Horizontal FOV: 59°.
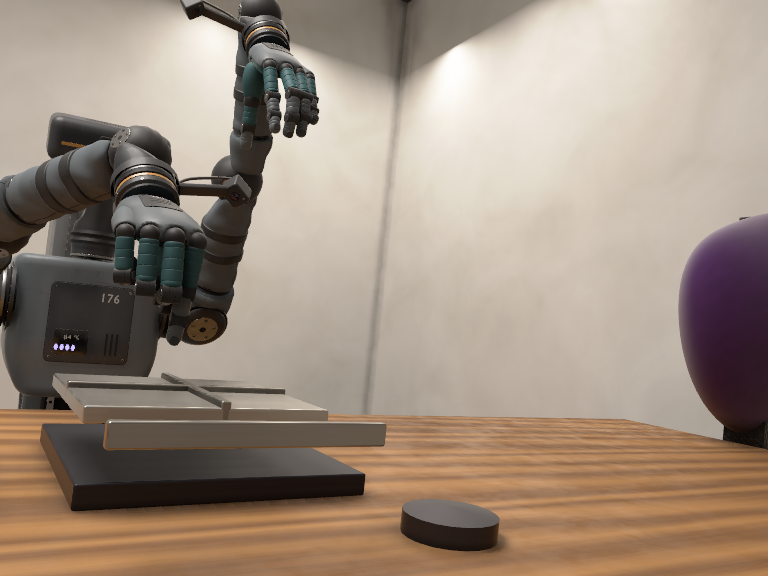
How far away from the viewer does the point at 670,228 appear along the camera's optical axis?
2.097 meters

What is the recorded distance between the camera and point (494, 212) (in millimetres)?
2816

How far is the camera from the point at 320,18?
334.5cm

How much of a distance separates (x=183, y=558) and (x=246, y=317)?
283.3 centimetres

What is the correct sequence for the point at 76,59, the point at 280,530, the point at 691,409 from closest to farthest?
the point at 280,530
the point at 691,409
the point at 76,59

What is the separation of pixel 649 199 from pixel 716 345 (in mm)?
1244

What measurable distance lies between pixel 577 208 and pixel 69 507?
2.220 m

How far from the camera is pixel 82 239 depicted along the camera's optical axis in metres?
1.098

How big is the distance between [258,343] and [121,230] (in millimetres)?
2670

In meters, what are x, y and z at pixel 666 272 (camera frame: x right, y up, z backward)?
(0.872, 0.048, -2.091)

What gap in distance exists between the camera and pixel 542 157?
2611 millimetres

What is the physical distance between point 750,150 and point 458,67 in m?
1.558

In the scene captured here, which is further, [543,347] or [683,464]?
[543,347]

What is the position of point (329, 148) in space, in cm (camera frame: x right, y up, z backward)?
(-27.2, 69.5, -337.8)

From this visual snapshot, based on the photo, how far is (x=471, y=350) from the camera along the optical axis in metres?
2.843

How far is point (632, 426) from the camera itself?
122.1 cm

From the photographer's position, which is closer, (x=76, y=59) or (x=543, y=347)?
(x=543, y=347)

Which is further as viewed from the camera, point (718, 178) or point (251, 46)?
point (718, 178)

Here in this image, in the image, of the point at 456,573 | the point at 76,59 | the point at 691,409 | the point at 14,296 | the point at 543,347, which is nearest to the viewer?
the point at 456,573

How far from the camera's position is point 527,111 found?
8.902ft

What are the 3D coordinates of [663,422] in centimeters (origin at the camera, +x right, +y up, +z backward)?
(84.2, -40.5, -204.2)

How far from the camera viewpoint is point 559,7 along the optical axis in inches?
103.32

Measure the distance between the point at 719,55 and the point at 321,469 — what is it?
1.993 metres
